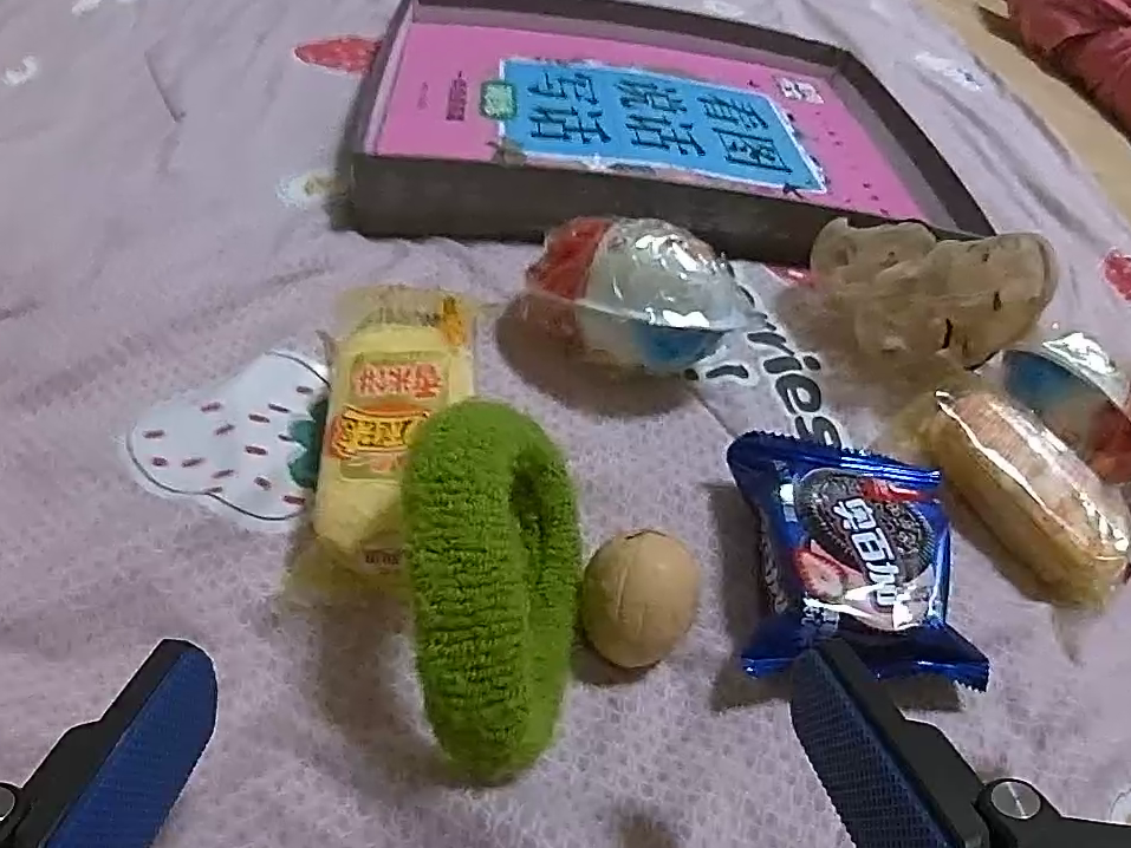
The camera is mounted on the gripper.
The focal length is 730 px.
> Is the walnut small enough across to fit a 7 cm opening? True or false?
true
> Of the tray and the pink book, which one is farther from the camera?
Between the pink book and the tray, the more distant from the lens is the pink book.
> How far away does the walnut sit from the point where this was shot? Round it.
The walnut lies at roughly 17 cm from the camera.
